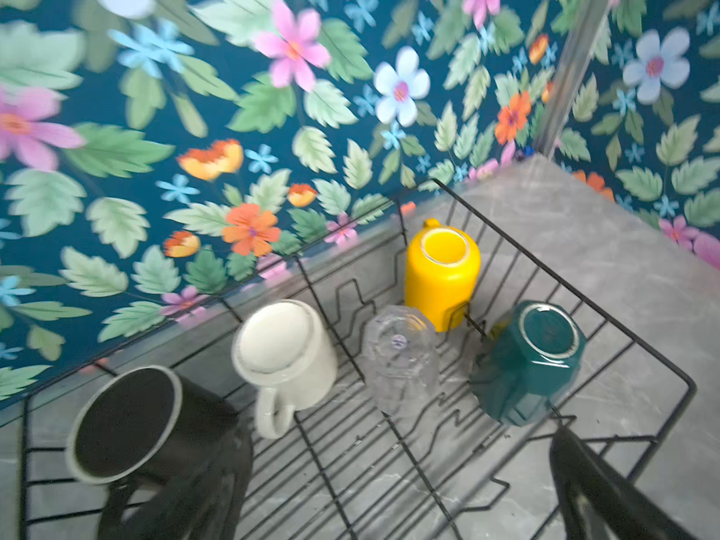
Operator: Please say distance from gripper finger tip until the black ceramic mug at (150, 428). Measure in centimetres. Roughly is fine.
Robot: 24 cm.
Operator: how much left or right till im lined up with the round white ceramic mug at (285, 358)
Measure in centimetres. Roughly is fine.
Robot: Left: 10 cm.
Operator: What side-to-side motion aligns the claw with the yellow ceramic mug at (444, 261)? Measure in centimetres. Roughly is fine.
Robot: Right: 5 cm.
Operator: In gripper-forward terms, how far away is the round white ceramic mug at (285, 358) from the tips? Measure in centimetres. Roughly is fine.
Robot: 15 cm.
